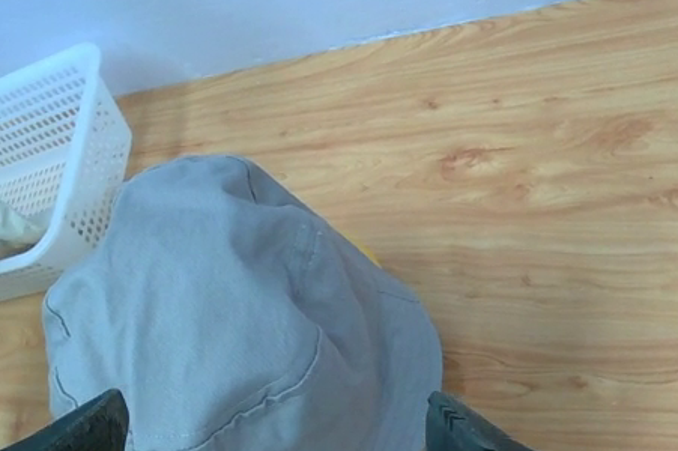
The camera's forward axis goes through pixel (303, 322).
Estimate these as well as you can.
Q1. Estimate where the grey hat is relative to the camera in 3D, returning x, y, z in millimetres with axes x right, y down, z forward.
A1. (-29, -3, 251)

